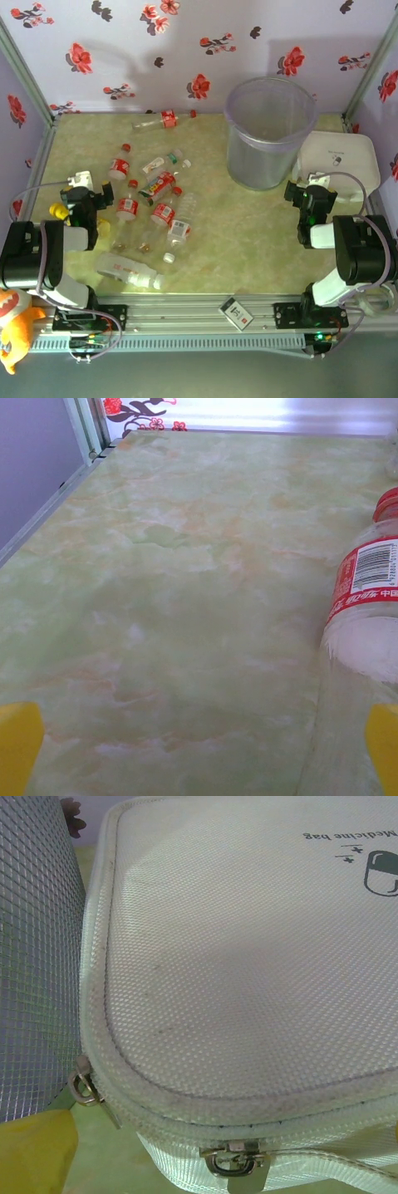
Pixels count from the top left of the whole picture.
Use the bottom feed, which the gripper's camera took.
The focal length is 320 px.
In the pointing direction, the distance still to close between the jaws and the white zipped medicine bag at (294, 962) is 1.0 inches.
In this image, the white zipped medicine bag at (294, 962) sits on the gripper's right.
